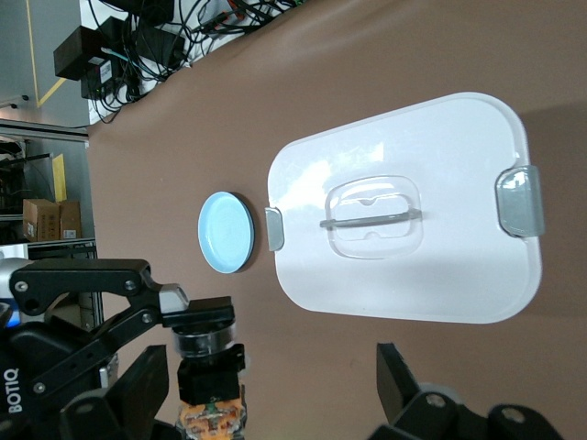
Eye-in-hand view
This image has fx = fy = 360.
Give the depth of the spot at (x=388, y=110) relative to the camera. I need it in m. Roughly 0.564 meters from the viewpoint.
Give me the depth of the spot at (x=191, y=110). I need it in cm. 88.4 centimeters, roughly.
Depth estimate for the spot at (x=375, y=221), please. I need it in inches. I'd estimate 16.5 inches.
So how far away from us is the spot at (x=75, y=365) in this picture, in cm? Around 16.7 centimeters.
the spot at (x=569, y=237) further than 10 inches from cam Yes
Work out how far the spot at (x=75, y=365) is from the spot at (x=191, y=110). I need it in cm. Approximately 81.2 centimeters.
